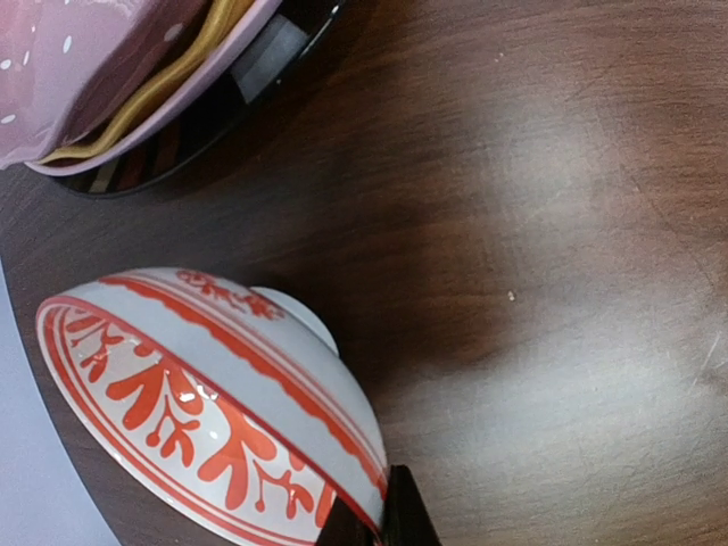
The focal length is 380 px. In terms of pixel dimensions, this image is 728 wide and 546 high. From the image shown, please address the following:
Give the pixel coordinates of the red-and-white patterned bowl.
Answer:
(205, 393)

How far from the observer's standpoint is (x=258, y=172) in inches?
5.26

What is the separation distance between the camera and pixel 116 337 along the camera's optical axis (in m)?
0.096

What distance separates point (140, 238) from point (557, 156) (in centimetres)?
17.3

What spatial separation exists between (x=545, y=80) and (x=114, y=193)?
0.159m

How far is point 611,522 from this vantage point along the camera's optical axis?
0.415 feet

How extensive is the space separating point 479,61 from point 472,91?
0.036ft

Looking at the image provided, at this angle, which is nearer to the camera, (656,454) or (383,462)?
(383,462)

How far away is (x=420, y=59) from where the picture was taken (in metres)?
0.113

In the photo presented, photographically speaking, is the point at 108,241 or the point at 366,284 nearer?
the point at 366,284

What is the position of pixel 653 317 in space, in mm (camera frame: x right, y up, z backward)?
(98, -12, -110)

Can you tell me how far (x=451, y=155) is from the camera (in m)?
0.117

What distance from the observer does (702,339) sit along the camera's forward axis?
106 millimetres

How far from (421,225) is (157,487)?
0.124 m

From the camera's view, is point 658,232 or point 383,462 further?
point 658,232

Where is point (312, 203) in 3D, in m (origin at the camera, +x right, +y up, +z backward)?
(-0.022, 0.029, -0.131)

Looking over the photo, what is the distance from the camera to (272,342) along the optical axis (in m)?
0.067

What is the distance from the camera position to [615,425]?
0.120 metres
